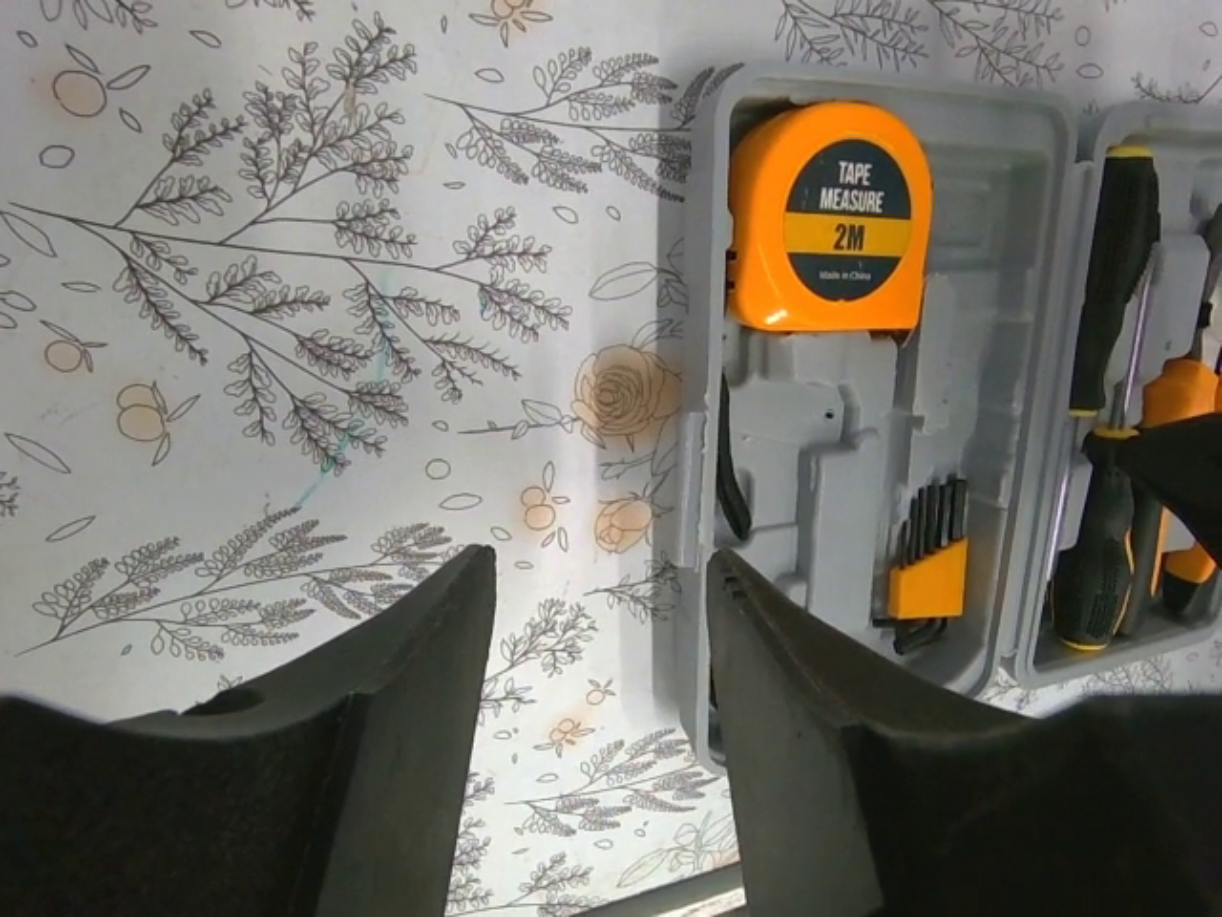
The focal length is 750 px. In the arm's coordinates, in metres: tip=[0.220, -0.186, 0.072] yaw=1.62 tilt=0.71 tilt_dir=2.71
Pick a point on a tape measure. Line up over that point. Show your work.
Tape measure: pixel (829, 180)
Where the gripper would land: (517, 480)
Error right in the image ≈ 0.075 m
Error up in the image ≈ 0.078 m
Image right, in the arm's axes = (cos(yaw), sin(yaw)) = (cos(1.62), sin(1.62)) = (-0.049, 0.999)
Image up, in the arm's axes = (-sin(yaw), cos(yaw)) = (-0.999, -0.049)
Move = error right × image right + error up × image up = 0.075 × (-0.049, 0.999) + 0.078 × (-0.999, -0.049) = (-0.082, 0.071) m
New position = tip + move = (0.220, -0.186) + (-0.082, 0.071) = (0.138, -0.115) m
Length of the move = √((-0.082)² + 0.071²) = 0.108 m
Lined up already (within 0.02 m)? 0.108 ≥ 0.02, so no
